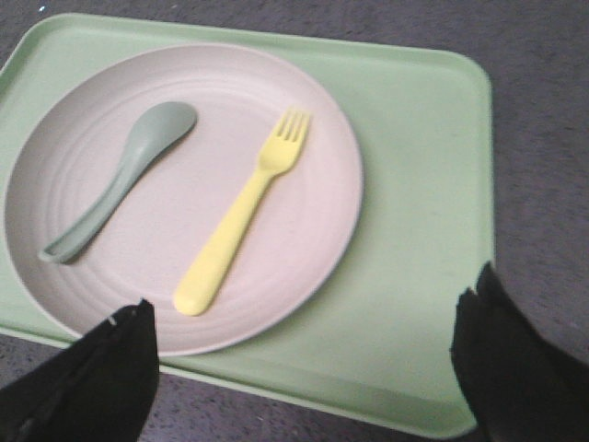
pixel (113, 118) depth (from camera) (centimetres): 33.6
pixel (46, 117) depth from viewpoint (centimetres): 31.4
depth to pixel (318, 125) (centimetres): 31.6
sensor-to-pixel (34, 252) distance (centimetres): 27.9
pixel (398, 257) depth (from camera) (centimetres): 28.3
